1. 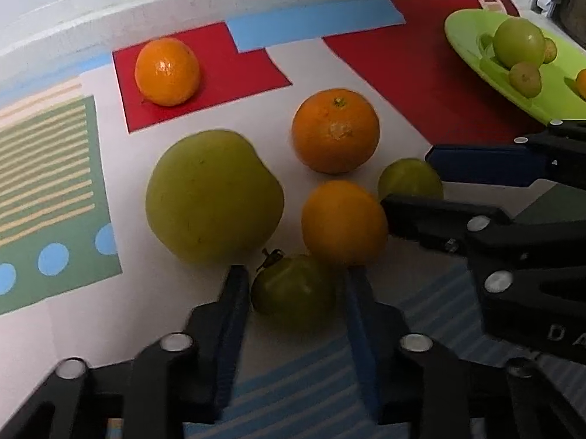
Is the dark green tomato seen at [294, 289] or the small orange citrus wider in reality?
small orange citrus
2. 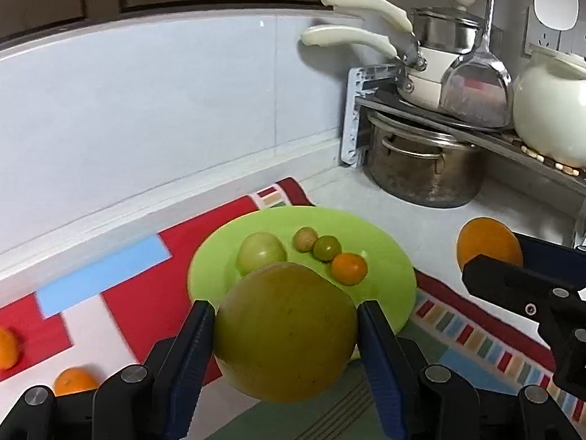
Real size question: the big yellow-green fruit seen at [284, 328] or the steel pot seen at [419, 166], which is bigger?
steel pot
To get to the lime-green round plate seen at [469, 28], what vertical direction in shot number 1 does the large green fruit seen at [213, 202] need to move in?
up
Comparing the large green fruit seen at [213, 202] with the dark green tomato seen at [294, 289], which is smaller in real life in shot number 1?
dark green tomato
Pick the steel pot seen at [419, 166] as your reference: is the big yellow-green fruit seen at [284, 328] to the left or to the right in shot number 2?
left
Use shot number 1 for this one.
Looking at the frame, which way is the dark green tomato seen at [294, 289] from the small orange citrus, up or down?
down
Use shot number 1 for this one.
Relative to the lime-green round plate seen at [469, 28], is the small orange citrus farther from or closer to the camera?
closer
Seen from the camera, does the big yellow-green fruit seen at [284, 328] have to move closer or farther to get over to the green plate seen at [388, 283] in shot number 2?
farther
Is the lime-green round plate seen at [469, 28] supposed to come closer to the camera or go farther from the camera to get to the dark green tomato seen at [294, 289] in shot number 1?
closer
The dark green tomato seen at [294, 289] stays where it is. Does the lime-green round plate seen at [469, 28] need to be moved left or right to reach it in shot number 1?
left
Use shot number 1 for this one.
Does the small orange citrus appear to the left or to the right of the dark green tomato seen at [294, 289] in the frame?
left
